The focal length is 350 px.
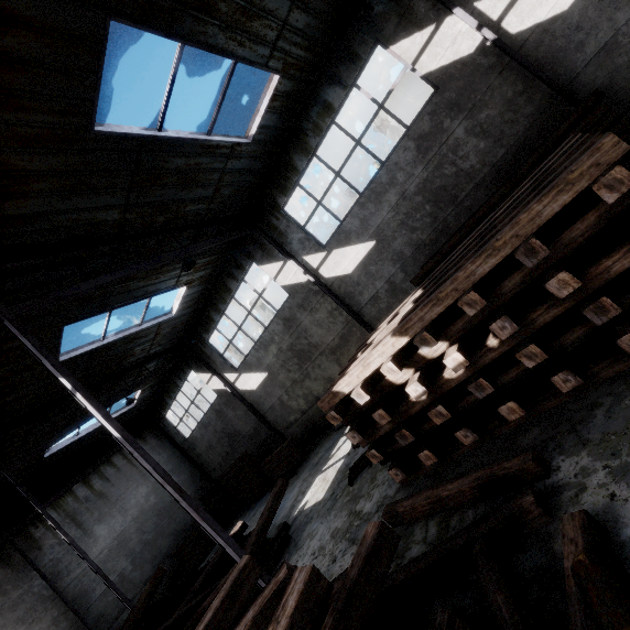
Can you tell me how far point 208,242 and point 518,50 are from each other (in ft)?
30.2

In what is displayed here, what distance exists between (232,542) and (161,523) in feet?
55.4

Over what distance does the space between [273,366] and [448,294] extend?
11920 millimetres

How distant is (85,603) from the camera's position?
16.3 metres

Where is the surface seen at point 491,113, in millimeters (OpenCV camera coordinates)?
(4299, -4902, 8382)

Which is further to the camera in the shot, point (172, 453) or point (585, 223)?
point (172, 453)

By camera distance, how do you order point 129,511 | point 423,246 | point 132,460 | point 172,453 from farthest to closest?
point 172,453
point 132,460
point 129,511
point 423,246

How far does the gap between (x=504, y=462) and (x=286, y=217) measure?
33.0 ft

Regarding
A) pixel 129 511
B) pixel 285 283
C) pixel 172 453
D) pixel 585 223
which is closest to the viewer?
pixel 585 223

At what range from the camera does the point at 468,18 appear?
25.1 feet

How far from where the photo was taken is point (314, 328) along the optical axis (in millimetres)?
13645

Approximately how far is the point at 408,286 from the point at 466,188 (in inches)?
130

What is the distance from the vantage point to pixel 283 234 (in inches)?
492

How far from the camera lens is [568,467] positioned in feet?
11.8

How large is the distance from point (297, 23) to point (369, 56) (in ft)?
7.05

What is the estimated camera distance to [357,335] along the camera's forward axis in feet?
42.2

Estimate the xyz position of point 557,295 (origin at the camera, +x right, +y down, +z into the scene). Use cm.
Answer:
(257, -21, 371)

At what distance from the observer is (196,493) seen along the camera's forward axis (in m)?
21.3

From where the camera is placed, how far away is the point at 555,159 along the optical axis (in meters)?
4.63

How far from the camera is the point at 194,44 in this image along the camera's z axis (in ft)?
21.6

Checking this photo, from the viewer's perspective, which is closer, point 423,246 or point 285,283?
point 423,246

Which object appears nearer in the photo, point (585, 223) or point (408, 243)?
point (585, 223)

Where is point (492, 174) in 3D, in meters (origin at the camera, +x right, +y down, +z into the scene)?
(4.56, -3.62, 8.90)
